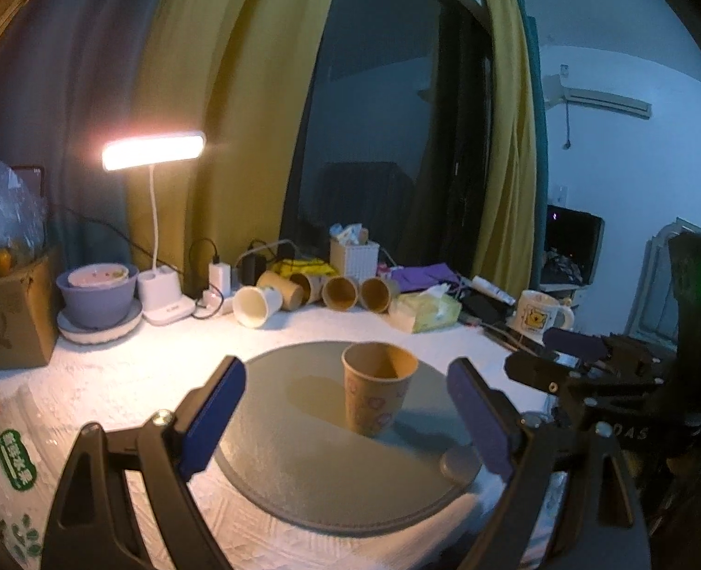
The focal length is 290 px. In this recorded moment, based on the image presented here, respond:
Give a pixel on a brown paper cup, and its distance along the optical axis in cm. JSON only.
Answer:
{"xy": [377, 389], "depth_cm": 23.9}

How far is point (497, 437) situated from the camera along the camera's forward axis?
71 millimetres

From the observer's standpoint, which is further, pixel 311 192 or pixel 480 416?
pixel 311 192

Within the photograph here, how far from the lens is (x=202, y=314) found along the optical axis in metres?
0.48

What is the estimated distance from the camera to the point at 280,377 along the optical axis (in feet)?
1.14

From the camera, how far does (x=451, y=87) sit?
1.06m

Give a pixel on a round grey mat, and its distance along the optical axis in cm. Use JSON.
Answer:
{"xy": [309, 454], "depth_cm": 23.5}

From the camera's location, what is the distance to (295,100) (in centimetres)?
50.1

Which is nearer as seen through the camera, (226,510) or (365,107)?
(226,510)

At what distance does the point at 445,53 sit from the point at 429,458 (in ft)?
5.22

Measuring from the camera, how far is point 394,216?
1.09m

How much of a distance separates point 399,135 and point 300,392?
3.213ft

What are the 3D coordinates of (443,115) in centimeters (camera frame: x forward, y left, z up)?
(113.2, -44.7, 80.6)

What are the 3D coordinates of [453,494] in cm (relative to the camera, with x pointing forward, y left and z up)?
(19.5, -9.5, -19.0)

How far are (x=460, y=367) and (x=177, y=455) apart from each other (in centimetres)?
10.6

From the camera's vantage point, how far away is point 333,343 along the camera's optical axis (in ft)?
1.50

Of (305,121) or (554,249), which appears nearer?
(305,121)

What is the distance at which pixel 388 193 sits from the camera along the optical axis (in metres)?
1.02

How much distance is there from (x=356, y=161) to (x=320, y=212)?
0.717ft
